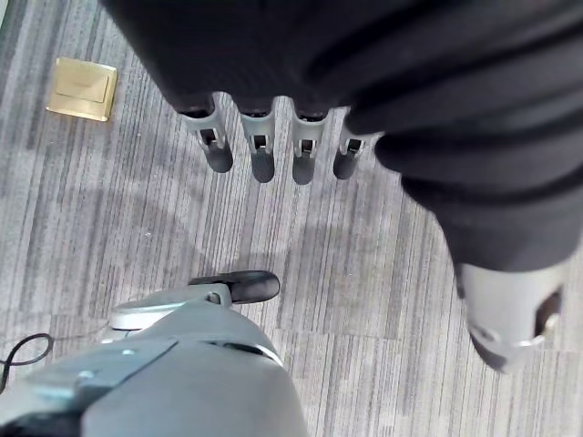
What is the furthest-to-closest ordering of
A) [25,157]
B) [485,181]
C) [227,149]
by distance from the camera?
[25,157], [227,149], [485,181]

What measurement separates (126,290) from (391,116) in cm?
63.0

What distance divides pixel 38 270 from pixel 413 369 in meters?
0.796

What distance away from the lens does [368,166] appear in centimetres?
62.4

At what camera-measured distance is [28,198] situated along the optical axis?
532mm

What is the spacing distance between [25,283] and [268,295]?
458mm

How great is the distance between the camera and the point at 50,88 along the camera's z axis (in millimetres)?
526

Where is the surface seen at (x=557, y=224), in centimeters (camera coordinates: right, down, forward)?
(5.7, -0.2, 6.3)

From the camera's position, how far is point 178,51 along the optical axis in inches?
2.76

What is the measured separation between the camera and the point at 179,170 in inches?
22.51

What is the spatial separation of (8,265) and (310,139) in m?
0.676

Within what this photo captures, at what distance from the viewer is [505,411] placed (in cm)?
68.8

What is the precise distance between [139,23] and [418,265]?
666 millimetres

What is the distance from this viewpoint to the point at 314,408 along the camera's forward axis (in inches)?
24.31

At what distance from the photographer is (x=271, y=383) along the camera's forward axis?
0.142 metres

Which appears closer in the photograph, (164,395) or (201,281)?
(164,395)

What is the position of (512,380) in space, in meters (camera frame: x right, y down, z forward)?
(0.514, 0.350, 0.686)

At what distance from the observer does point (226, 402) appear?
11.0cm

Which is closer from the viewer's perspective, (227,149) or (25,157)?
(227,149)

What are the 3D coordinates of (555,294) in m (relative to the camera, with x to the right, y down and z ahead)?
(0.091, 0.021, 0.101)

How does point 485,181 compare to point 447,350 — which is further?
point 447,350

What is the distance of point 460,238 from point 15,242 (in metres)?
0.732

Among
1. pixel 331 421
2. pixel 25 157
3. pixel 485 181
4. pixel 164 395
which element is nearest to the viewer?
pixel 485 181
